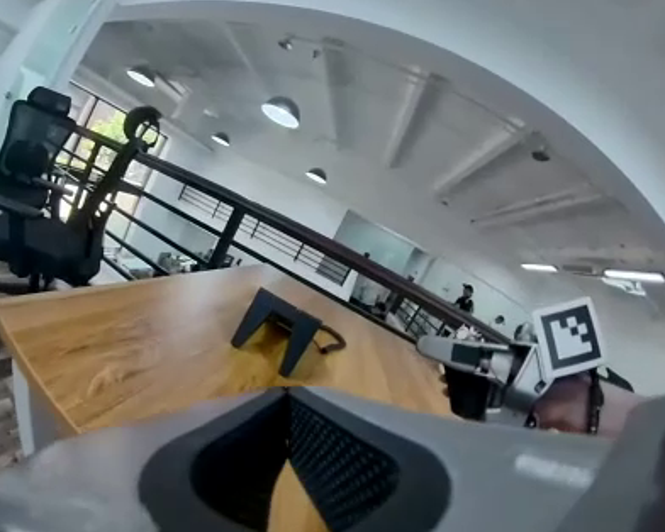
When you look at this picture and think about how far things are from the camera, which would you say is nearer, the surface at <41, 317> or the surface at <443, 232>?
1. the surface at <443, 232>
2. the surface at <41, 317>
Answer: 2
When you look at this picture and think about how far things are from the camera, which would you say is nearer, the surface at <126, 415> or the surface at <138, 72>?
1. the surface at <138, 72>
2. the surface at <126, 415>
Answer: 2
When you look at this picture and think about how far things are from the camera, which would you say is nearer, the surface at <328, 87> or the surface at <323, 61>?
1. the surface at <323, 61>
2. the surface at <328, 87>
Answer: 1
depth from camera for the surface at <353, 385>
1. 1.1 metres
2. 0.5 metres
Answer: 2
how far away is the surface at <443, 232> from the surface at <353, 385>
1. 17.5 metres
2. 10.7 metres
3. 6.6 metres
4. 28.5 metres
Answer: 3
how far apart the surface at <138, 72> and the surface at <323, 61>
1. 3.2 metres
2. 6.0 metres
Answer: 1
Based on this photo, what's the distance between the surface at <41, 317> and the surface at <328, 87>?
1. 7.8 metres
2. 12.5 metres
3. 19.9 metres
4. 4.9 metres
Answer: 4
